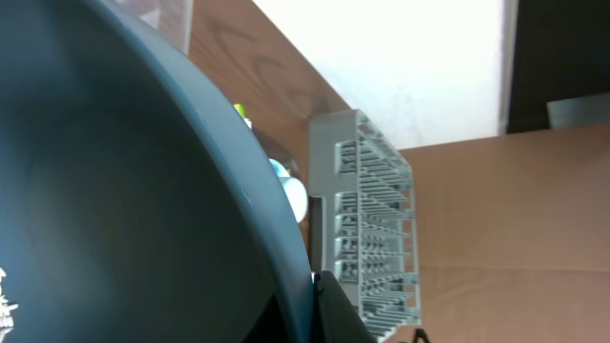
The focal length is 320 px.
Seen from the camera, which is farther off, the spot at pixel column 46, row 216 or the spot at pixel column 597, row 203?
spot at pixel column 597, row 203
How far into the scene is the spot at pixel column 572, row 96, counting from the camera? (Unit: cm)
86.7
How far is the spot at pixel column 486, row 58 from me, looking through this camera? (Unit: cm)
70.0
what is distance of the spot at pixel column 206, row 278 to the camera
(Unit: cm)
12.4
Does the spot at pixel column 579, row 131 lie beyond 200 cm of the camera?
no
How far is the spot at pixel column 572, row 96 away from the spot at pixel column 46, row 216? (Unit: cm)
113.7
